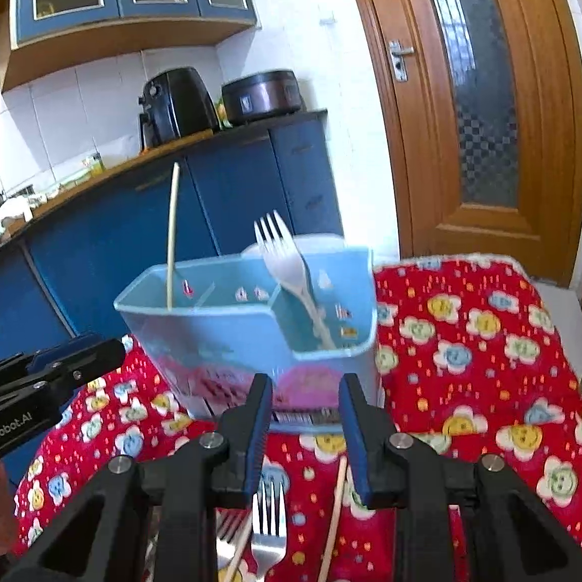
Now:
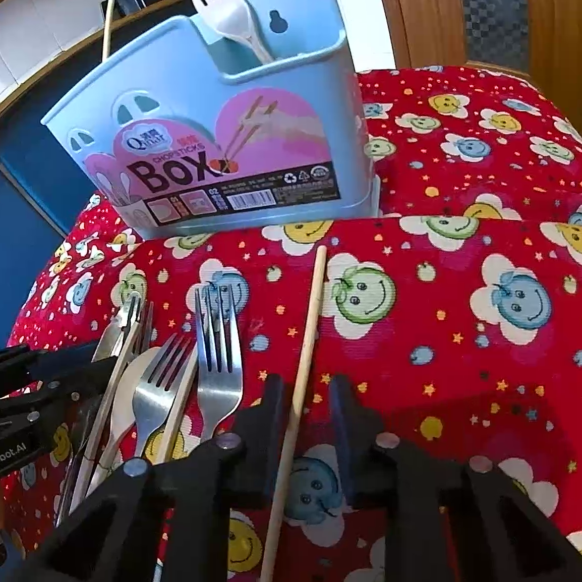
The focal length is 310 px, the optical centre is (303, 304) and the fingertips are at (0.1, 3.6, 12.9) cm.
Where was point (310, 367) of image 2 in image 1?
[335, 537]
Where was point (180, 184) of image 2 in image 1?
[240, 400]
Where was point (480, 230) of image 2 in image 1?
[452, 446]
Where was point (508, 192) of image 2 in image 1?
[479, 402]
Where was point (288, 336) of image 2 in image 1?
[319, 515]
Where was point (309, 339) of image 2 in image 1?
[335, 521]
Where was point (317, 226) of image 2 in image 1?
[340, 440]
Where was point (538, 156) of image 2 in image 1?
[509, 359]
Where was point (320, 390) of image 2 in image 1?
[341, 549]
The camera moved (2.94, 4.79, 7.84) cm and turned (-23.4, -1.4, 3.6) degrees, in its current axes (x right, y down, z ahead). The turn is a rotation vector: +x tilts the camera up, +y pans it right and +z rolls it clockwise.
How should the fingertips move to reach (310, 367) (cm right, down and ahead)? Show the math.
Match in image 1: (335, 537)
Lens distortion: too large to triangulate
Depth ≈ 12.7 cm
Right of the camera = (x − centre x) × depth / focal length = (310 − 303) × 12.7 / 310 = 0.3 cm
Down from the camera = (y − centre y) × depth / focal length = (367 − 304) × 12.7 / 310 = 2.6 cm
From the fingertips = (right, down, depth) − fingertips = (0.3, 2.6, 12.7) − (0.1, 3.6, 12.9) = (0.2, -1.0, -0.2) cm
Would the fingertips close on that exact spot? maybe
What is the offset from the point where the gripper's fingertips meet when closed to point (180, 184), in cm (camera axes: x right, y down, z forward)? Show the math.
Match in image 1: (240, 400)
Lens distortion: too large to triangulate
Depth ≈ 15.6 cm
Right of the camera ≈ -7.0 cm
Down from the camera ≈ -6.8 cm
From the fingertips = (right, down, depth) − fingertips = (-7.0, -6.8, 15.6) − (0.1, 3.6, 12.9) = (-7.1, -10.4, 2.7) cm
Would the fingertips close on that exact spot? no
